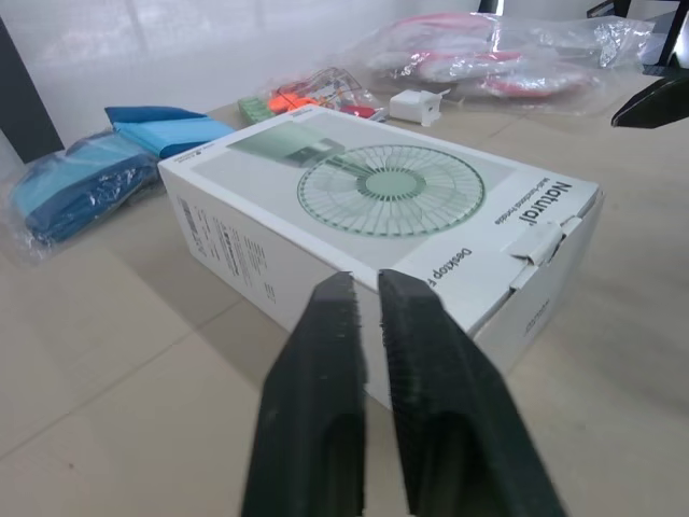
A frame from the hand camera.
### how about the box at (387, 205), is it farther than 0.17 meters from the camera
[A] No
[B] Yes
B

### Tell me if the spot at pixel (219, 226) is beyond 0.2 meters from the camera.
[A] No
[B] Yes
B

### Which one is closer up, the spot at pixel (520, 312) or the spot at pixel (497, 295)?
[A] the spot at pixel (520, 312)
[B] the spot at pixel (497, 295)
B

### Can you estimate how far the box at (387, 205) is from the spot at pixel (556, 275)?
[A] 0.029 meters
[B] 0.175 meters
[C] 0.052 meters
[D] 0.096 meters
D

